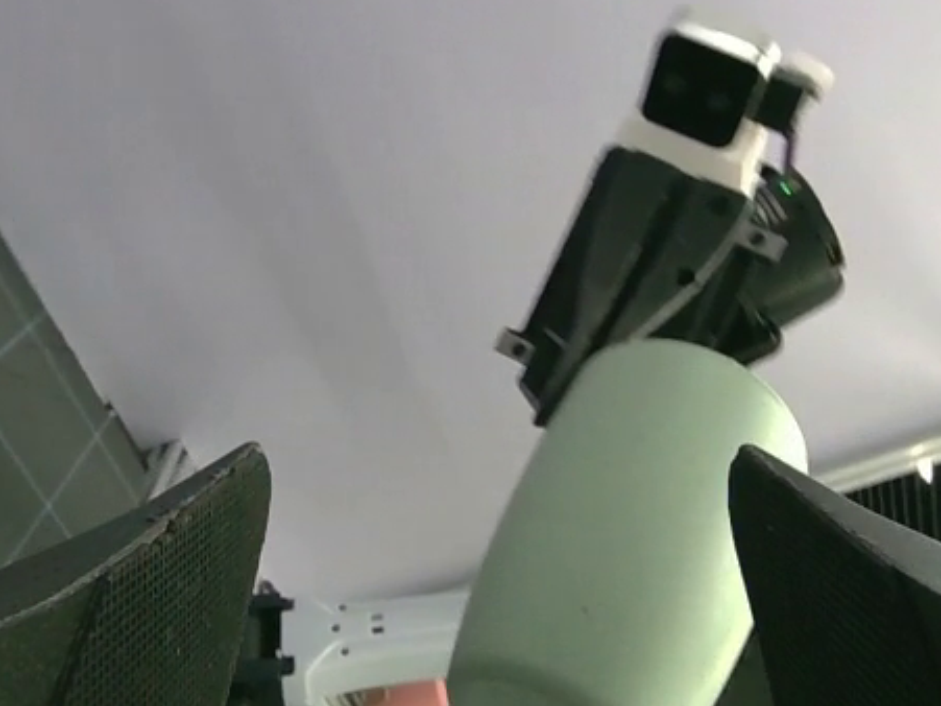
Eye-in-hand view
Q1. What is the lateral distance, with direction, from the gripper tips to the tumbler located at [618, 565]?
1: 26 mm left
2: 26 mm right
A1. 2

